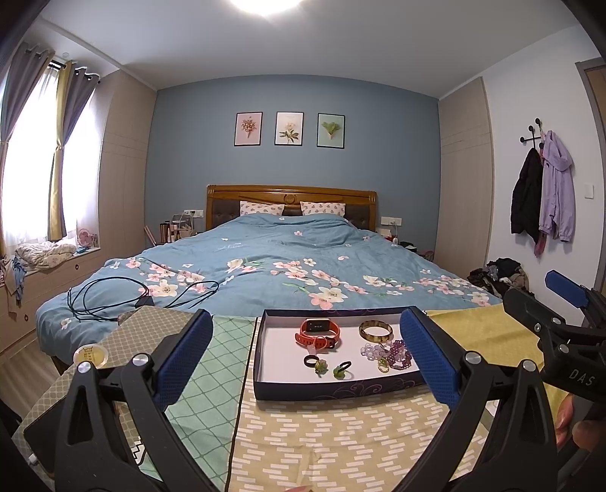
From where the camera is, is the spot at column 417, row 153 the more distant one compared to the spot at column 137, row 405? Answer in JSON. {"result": true}
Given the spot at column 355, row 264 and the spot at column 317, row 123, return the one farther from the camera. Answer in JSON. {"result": "spot at column 317, row 123"}
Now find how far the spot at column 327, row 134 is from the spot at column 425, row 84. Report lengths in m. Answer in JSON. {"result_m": 1.39}
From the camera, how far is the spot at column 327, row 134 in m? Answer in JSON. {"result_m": 2.34}
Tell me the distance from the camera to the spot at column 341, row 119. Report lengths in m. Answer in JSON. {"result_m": 2.31}
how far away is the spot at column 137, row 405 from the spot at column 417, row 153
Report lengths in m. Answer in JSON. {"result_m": 2.94}
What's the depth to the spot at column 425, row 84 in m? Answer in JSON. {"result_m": 1.98}
